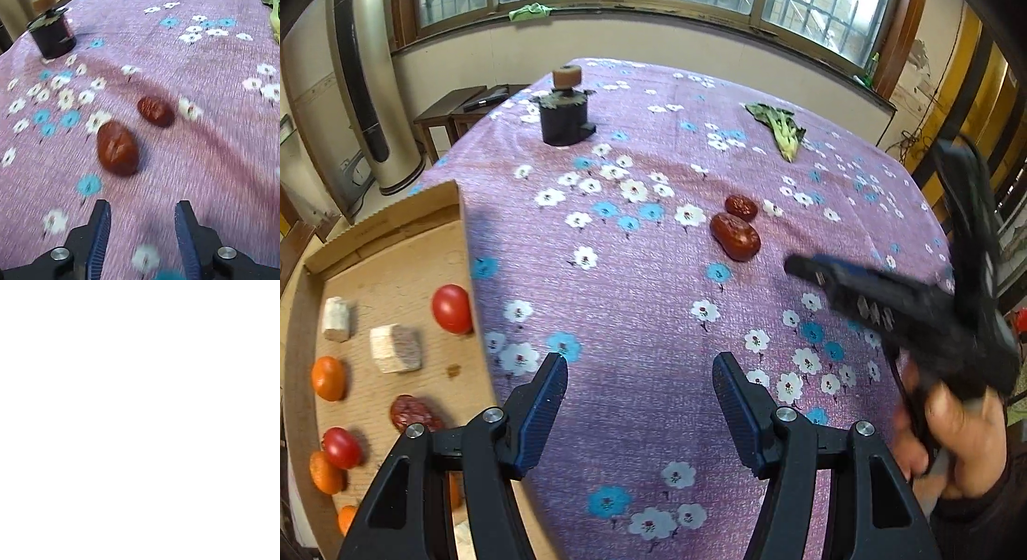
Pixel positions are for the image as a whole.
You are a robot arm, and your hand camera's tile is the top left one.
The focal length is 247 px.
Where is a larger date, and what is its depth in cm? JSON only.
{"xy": [117, 147], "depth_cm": 16.8}
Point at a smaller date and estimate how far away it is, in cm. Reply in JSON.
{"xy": [155, 110], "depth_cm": 19.2}
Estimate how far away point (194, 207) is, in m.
0.153
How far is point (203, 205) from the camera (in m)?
0.152
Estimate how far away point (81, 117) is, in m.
0.228
